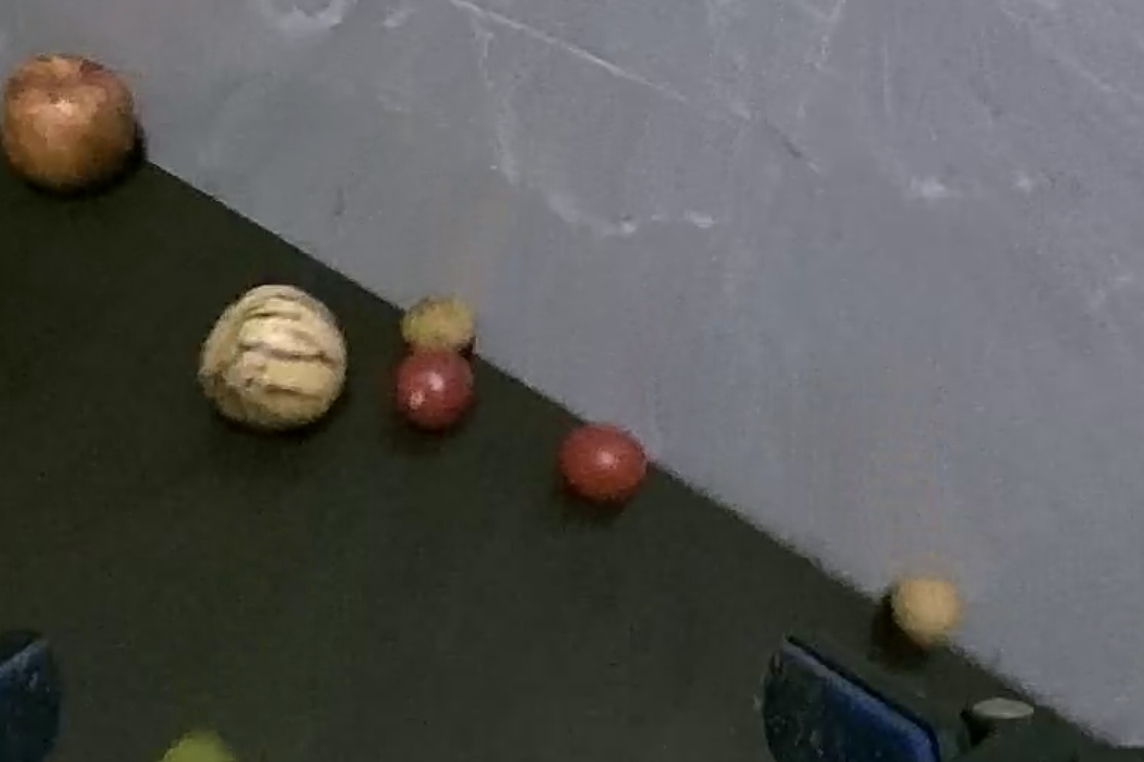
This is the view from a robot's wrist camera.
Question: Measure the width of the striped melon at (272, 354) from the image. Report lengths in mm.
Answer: 51 mm.

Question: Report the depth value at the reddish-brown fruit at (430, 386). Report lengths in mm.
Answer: 409 mm.

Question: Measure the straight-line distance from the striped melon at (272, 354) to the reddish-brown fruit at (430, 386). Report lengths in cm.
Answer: 6.3 cm.

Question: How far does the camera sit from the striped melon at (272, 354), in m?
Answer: 0.380 m.

